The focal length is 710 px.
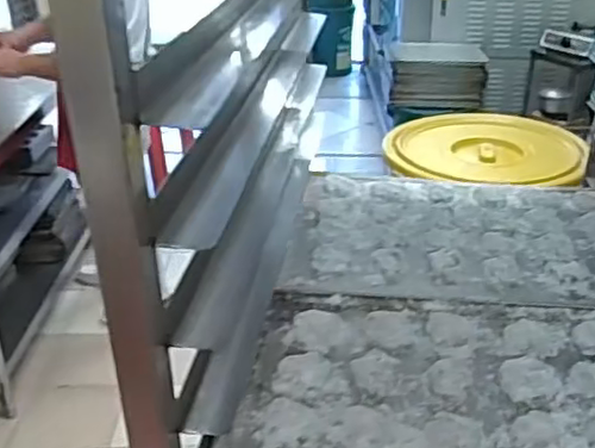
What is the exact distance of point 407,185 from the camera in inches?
39.07

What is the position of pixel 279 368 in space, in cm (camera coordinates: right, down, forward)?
(-1.5, 12.8, 62.9)

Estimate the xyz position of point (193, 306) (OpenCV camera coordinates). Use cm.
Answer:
(-6.7, 5.5, 48.0)

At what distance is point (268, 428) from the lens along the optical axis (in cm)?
56.1

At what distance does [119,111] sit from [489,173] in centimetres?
123.8

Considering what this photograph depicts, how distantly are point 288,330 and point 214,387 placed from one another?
0.187 metres

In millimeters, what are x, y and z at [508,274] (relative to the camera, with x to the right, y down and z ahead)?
(239, 57, 776)

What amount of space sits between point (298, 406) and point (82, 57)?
328 millimetres

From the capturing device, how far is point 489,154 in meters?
1.526

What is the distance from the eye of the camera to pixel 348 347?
2.186 ft

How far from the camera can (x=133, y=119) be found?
0.377 meters

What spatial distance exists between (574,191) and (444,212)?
0.210m

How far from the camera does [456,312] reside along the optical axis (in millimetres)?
709

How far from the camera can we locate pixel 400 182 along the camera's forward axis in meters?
1.001

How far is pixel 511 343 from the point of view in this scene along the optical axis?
662 millimetres

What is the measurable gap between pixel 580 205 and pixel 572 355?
13.77 inches

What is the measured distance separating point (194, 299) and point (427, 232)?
44.5 centimetres

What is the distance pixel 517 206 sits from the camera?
3.072 ft
